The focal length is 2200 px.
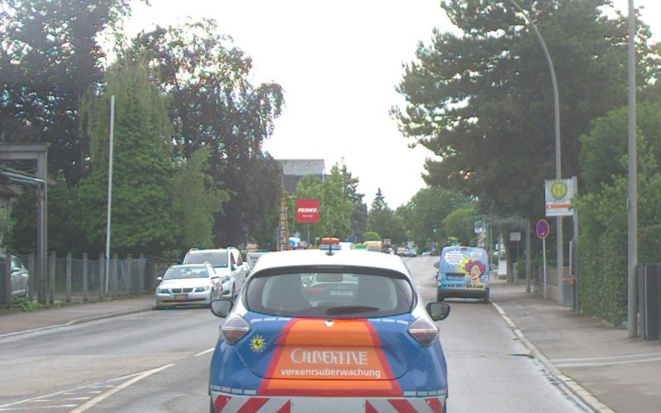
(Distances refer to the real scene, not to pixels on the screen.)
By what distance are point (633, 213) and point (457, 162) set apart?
3192 cm

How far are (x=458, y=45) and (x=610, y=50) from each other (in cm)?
638

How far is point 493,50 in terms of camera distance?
245ft

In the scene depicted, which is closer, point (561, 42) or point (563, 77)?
point (561, 42)

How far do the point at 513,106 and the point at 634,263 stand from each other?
29.8 metres

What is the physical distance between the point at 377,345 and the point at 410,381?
1.09ft

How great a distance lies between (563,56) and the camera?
7322cm

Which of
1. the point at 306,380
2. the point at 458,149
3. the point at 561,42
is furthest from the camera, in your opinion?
the point at 458,149

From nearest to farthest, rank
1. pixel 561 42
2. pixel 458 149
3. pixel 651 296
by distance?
pixel 651 296 < pixel 561 42 < pixel 458 149

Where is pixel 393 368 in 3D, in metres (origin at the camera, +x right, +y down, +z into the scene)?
(0.43, 1.08, 14.78)

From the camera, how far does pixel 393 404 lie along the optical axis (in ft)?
48.2

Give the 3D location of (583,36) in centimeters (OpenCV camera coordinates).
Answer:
(834, -554, 7251)

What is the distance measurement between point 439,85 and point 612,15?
6.40m

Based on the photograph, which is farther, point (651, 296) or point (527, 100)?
point (527, 100)

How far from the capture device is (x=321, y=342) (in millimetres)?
14830

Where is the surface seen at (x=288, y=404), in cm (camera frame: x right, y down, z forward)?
(-28, 132, 1471)

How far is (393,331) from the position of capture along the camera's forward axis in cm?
1490

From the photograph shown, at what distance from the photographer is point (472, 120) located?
78.3 m

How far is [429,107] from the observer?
78.5m

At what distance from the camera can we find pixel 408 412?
48.2 feet

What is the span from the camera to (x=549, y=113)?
80.0m

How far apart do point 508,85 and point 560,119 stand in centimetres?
270

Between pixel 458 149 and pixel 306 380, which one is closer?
pixel 306 380
